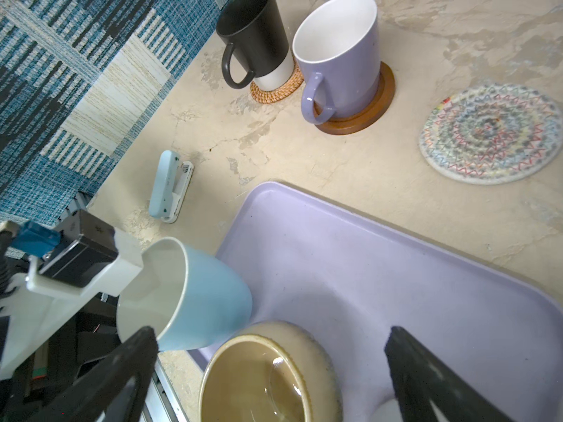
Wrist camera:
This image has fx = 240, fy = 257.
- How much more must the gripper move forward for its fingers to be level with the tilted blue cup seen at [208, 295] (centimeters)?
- ~8.1 centimeters
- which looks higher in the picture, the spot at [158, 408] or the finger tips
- The finger tips
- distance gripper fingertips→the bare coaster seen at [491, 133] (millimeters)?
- ~274 millimeters
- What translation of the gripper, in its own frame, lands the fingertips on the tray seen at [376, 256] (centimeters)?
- Right by 10.6 centimeters, then down by 5.9 centimeters, then forward by 12.8 centimeters
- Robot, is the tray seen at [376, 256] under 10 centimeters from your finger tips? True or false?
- False
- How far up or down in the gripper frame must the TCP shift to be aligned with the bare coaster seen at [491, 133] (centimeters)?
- Up by 4.5 centimeters
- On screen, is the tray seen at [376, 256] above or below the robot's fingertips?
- Above
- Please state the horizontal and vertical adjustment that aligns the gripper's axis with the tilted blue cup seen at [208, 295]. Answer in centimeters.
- Left by 4.9 centimeters, then down by 5.9 centimeters
